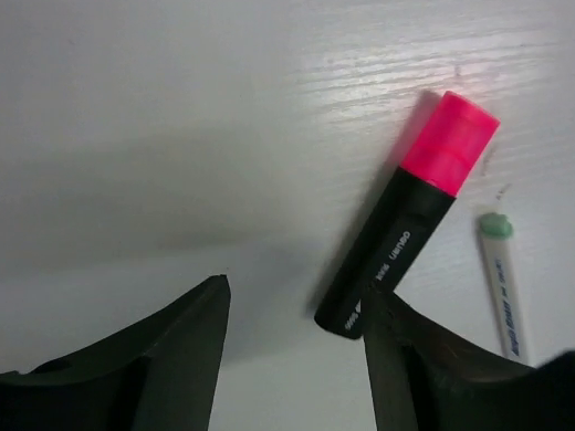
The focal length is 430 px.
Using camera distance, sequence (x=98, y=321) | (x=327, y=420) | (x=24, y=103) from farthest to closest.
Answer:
(x=327, y=420) → (x=98, y=321) → (x=24, y=103)

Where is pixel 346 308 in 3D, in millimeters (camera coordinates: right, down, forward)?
(25, 39, 177)

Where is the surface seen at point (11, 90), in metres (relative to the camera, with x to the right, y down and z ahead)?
(-0.092, -0.042, 0.149)

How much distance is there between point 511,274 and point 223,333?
130 mm

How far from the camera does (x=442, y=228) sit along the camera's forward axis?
18.4cm

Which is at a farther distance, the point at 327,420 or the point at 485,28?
the point at 327,420

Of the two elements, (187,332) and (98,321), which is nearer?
(187,332)

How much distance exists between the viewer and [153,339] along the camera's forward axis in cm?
9.0

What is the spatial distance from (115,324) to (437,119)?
0.495 feet

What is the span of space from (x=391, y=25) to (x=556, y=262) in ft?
0.438

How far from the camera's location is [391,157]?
0.172 meters

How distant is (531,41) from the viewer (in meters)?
0.164

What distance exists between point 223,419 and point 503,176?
16.7cm

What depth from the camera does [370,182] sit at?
0.571ft

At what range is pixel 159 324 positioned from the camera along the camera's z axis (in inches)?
3.93

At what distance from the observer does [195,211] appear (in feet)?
0.555

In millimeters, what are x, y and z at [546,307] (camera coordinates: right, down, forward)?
(128, 45, 204)

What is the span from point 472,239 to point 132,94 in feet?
0.490

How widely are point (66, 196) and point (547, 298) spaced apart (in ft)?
0.711

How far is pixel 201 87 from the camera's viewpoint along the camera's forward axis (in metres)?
0.156

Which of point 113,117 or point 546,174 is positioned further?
point 546,174

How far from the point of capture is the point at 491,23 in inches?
6.32

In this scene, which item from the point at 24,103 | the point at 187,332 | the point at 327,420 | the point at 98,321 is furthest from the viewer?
the point at 327,420
